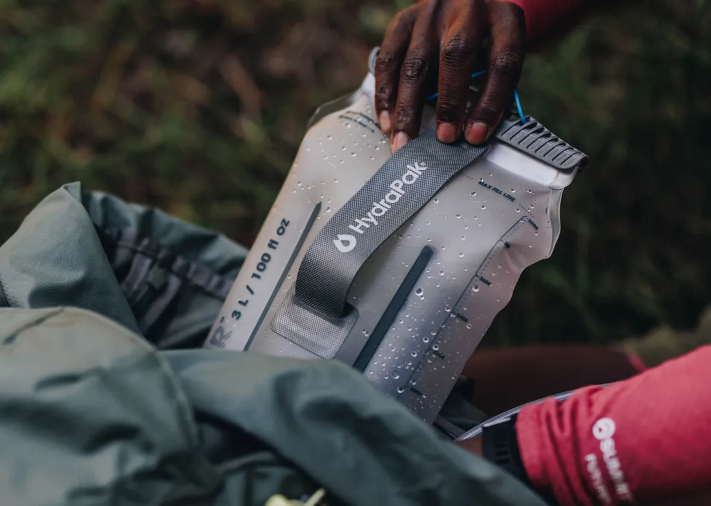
Query: Could you tell me how long the hydrapak logo at x=379, y=207 is in the real world?
Result: 82mm
Query: Let me check the distance from the blue cord loop at x=514, y=97 to the hydrapak logo at x=379, y=207.
Result: 132mm
